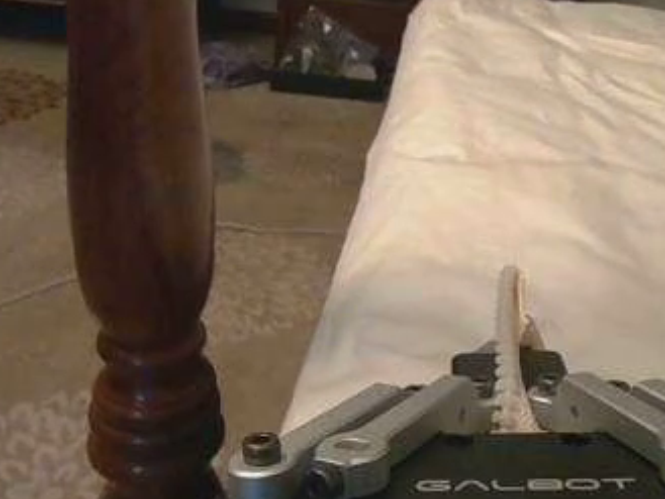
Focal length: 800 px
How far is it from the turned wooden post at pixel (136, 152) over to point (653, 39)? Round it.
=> It's about 1.03 m.
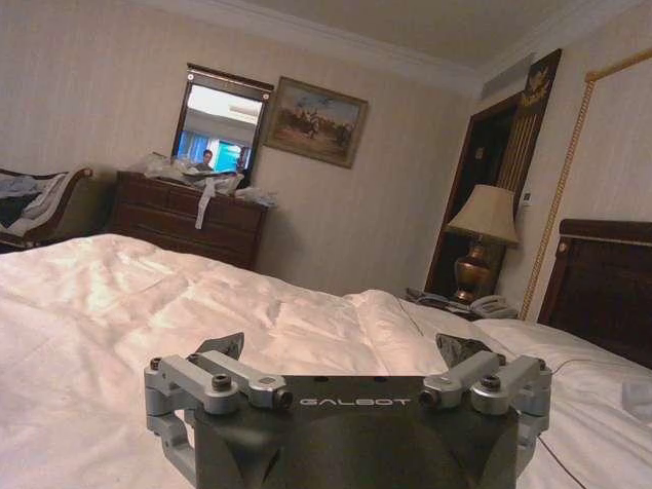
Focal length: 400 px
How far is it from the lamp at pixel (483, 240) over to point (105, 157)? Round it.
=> It's about 3.17 m.
